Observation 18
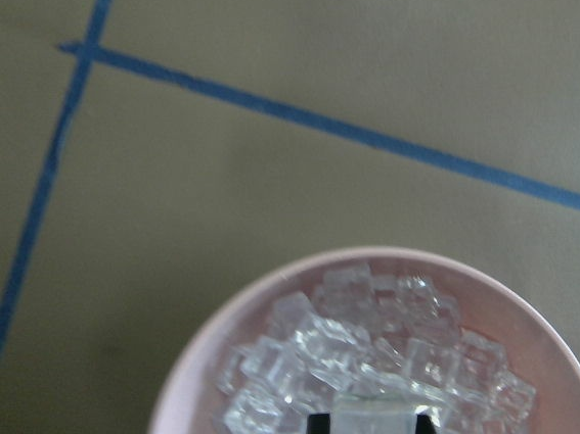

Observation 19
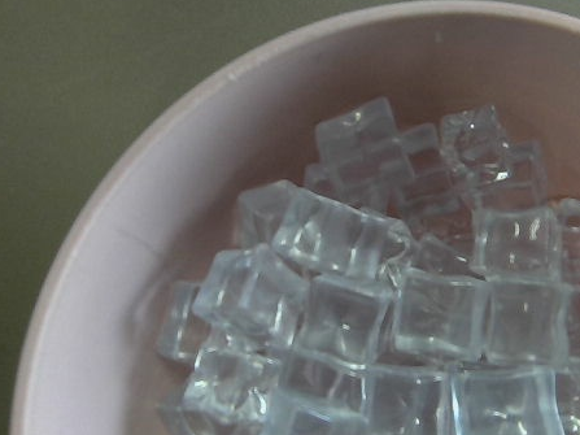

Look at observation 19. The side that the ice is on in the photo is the right.
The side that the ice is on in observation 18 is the right.
